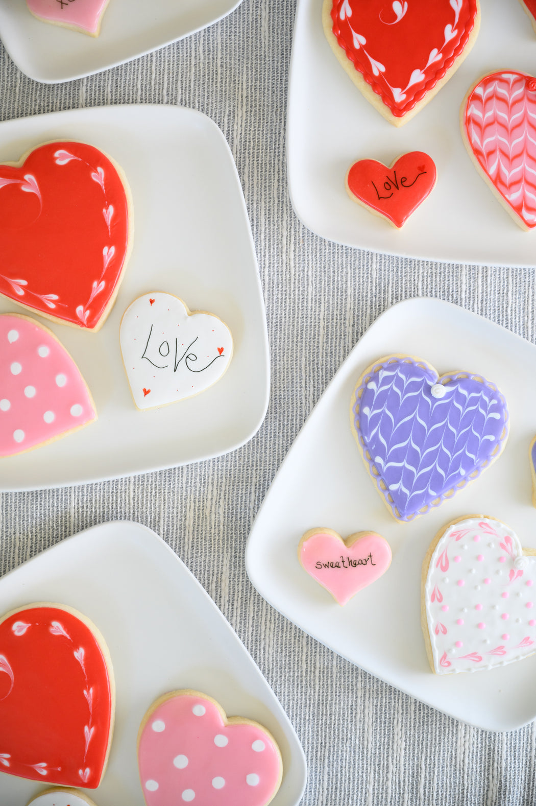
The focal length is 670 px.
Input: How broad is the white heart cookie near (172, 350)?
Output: roughly 0.054 meters
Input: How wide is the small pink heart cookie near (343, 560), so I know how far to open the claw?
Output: It measures about 0.045 meters.
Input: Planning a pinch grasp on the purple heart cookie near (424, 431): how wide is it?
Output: Around 0.072 meters across.
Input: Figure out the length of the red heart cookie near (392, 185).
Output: I'd put the red heart cookie near (392, 185) at 0.042 meters.
